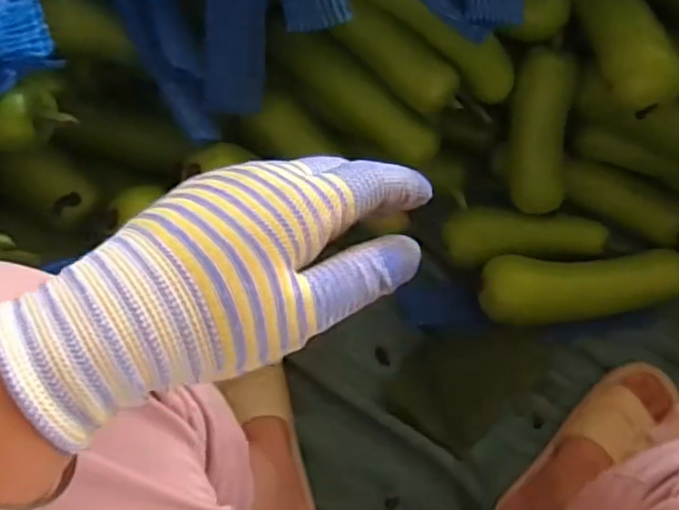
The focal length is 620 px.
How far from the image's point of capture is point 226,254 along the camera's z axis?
0.215 metres

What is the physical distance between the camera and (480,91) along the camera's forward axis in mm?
618

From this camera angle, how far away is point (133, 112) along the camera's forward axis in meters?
0.705

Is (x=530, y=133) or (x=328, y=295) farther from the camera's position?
(x=530, y=133)

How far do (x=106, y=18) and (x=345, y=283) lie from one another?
45.1 cm

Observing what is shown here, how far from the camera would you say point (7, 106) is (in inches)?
19.20

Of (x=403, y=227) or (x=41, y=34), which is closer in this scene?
(x=41, y=34)

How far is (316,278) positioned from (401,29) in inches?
16.88

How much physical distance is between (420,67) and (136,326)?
46.0cm

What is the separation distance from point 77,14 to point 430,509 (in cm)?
58.5

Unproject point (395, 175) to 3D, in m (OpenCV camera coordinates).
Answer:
(0.025, -0.035, 0.264)

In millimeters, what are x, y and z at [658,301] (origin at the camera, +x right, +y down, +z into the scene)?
(349, 49, 669)

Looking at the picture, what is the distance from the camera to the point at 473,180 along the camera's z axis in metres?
0.700

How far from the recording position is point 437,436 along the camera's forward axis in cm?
69.4

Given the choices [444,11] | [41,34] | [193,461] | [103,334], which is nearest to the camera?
[103,334]

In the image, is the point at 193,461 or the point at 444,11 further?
the point at 444,11

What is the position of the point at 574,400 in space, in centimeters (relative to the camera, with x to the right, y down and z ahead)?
(25.5, 15.3, 68.1)

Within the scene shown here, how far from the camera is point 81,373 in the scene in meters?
0.203

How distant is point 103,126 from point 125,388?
1.879 ft

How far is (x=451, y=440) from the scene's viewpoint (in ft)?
2.270

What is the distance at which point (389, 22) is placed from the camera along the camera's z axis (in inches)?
23.03

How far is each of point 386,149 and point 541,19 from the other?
21.0cm

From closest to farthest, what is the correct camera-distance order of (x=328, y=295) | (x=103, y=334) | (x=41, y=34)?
(x=103, y=334) → (x=328, y=295) → (x=41, y=34)
